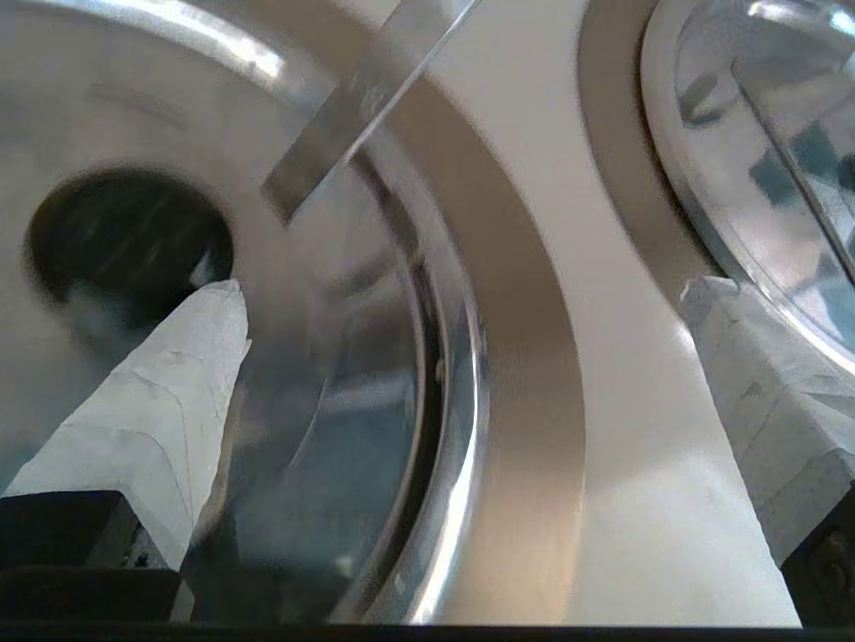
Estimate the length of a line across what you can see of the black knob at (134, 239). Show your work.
Physical size ≈ 4.8 cm
Endpoints: (52, 301), (198, 192)
Apparent size = √((198 − 52)² + (301 − 192)²) = 182 px
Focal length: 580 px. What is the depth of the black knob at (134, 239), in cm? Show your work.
Depth = focal length × physical size ÷ apparent size = 580 × 4.8 ÷ 182 = 15.3 cm
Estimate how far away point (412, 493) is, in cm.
16.1
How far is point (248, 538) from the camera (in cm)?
14.7
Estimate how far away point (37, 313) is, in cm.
15.6
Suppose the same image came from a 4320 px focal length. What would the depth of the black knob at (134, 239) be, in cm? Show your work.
Depth = focal length × physical size ÷ apparent size = 4320 × 4.8 ÷ 182 = 113.9 cm
